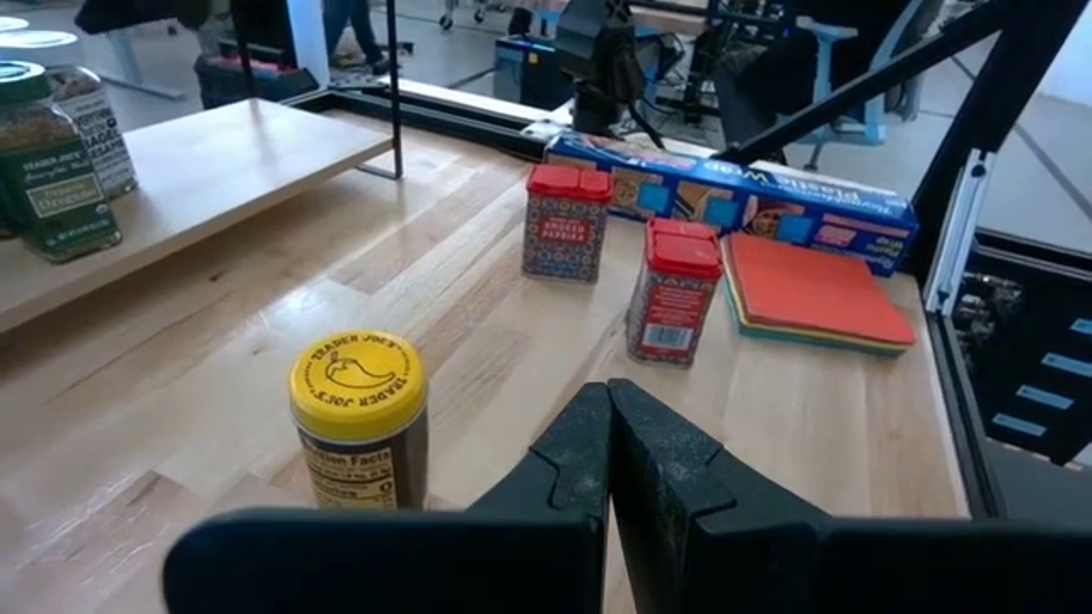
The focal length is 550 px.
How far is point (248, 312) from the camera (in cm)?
39.1
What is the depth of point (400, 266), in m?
0.46
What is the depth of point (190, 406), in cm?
31.8
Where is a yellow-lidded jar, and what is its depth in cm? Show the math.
Position in the image: (355, 418)
Opposite edges: (294, 419), (427, 419)
Size in pixels = 427 - 294 = 133 px
Real size ≈ 4.7 cm
Depth = focal length · real size / size in pixels = 550 · 4.7 / 133 = 19.4 cm
